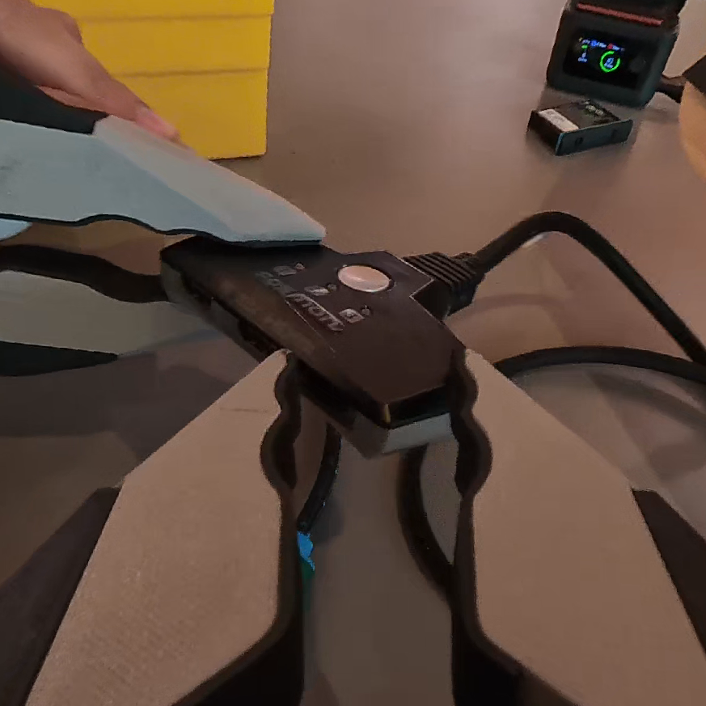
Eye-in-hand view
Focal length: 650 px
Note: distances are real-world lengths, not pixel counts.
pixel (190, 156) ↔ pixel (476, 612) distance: 15.1 centimeters
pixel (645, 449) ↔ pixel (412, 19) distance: 43.0 centimeters
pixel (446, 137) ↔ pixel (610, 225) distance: 12.1 centimeters
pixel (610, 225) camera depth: 36.7 centimeters
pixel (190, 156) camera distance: 18.5 centimeters
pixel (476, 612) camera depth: 7.2 centimeters
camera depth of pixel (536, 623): 7.0 centimeters
